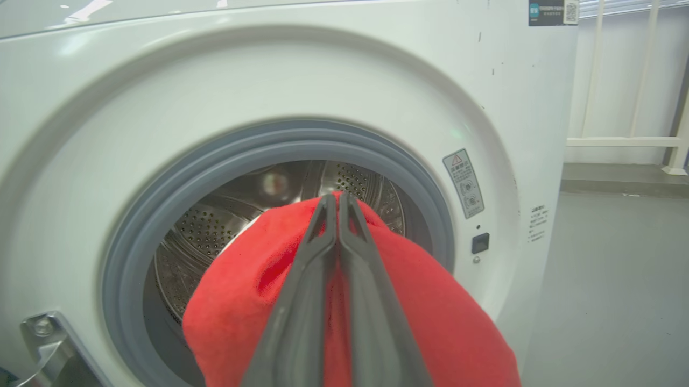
farther one between the spot at pixel (365, 150) and the spot at pixel (47, 80):
The spot at pixel (365, 150)
range the spot at pixel (365, 150) to the spot at pixel (209, 77):
5.1in
greater camera distance (the spot at pixel (209, 77), the spot at pixel (87, 334)):
The spot at pixel (87, 334)
depth reading for the spot at pixel (324, 61):
7.8in
the spot at pixel (196, 63) distance to camera:
6.9in
the spot at pixel (56, 59) distance to camera:
5.7in
Euclidean distance the spot at pixel (87, 334) to the spot at pixel (324, 61):
11.7in
